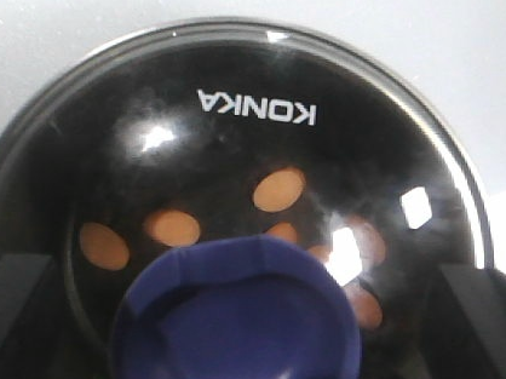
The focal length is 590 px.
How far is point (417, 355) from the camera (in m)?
0.220
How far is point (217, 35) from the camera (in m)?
0.212
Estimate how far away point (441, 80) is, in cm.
28.5
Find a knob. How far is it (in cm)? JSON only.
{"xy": [236, 344], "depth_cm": 14.7}
